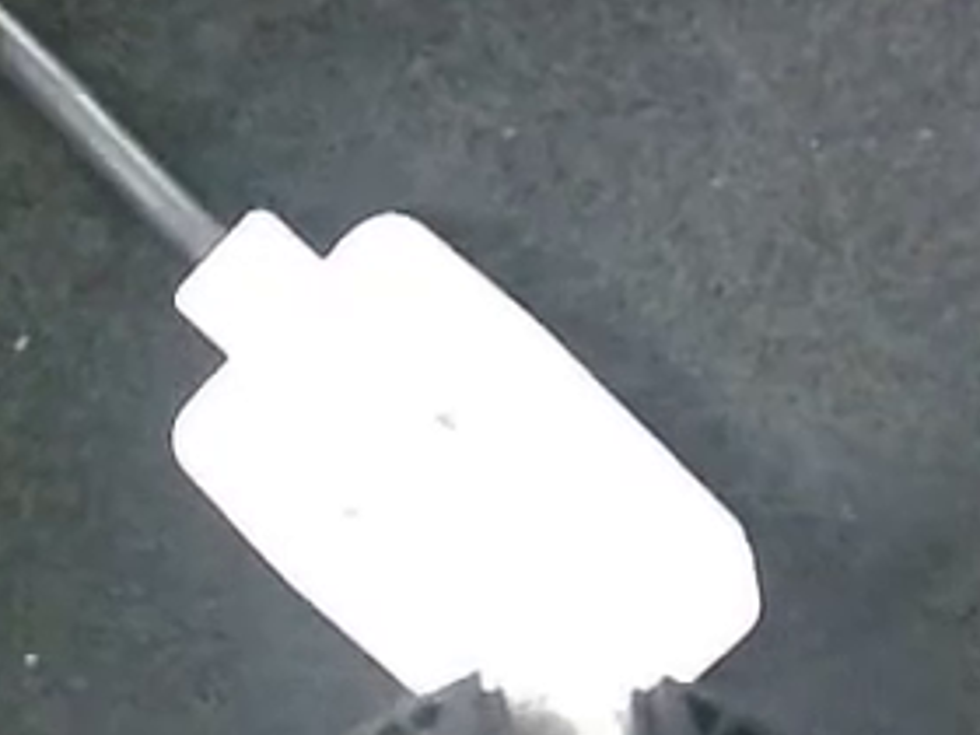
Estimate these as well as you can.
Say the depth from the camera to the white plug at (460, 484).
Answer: 5.4 inches
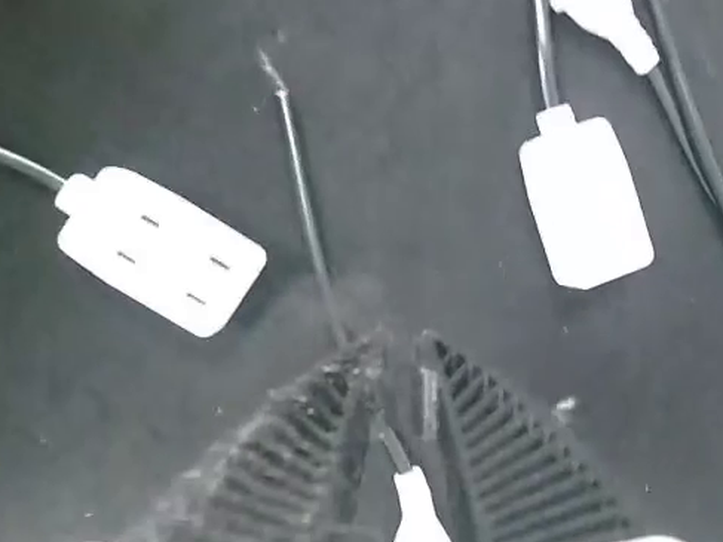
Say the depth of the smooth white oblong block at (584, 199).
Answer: 8.6 inches
